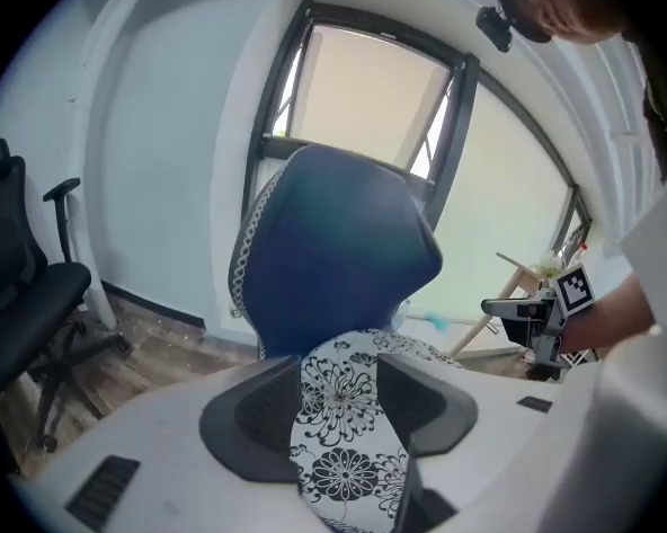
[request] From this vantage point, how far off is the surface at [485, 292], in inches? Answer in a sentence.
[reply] From the lens, the surface at [485, 292] is about 43.5 inches away.
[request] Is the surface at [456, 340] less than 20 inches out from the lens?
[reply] No
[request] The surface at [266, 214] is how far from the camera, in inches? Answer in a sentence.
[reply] The surface at [266, 214] lies at roughly 7.5 inches from the camera.
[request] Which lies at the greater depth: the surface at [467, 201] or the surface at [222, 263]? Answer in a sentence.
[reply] Of the surface at [467, 201] and the surface at [222, 263], the more remote from the camera is the surface at [467, 201].
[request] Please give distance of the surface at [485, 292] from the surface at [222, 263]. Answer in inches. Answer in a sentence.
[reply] The distance from the surface at [485, 292] to the surface at [222, 263] is 69.2 inches.
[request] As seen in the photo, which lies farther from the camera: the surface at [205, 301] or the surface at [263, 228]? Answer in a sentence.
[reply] From the camera's viewpoint, the farther of the surface at [205, 301] and the surface at [263, 228] is the surface at [205, 301].
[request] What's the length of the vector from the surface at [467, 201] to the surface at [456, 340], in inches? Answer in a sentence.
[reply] The surface at [467, 201] and the surface at [456, 340] are 36.6 inches apart.
